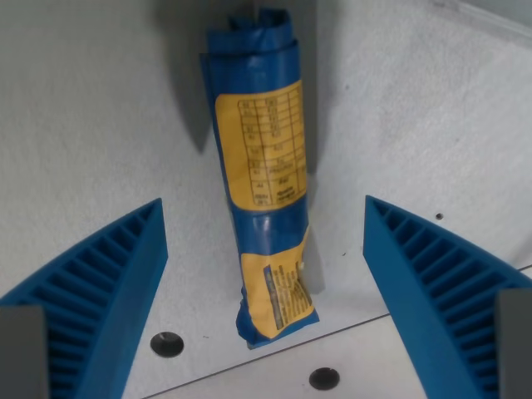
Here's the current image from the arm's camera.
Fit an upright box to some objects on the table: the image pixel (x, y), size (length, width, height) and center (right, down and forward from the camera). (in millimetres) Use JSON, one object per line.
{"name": "blue rolled plastic package", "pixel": [251, 71], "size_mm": [144, 36, 34], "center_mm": [-1, -4, 219]}

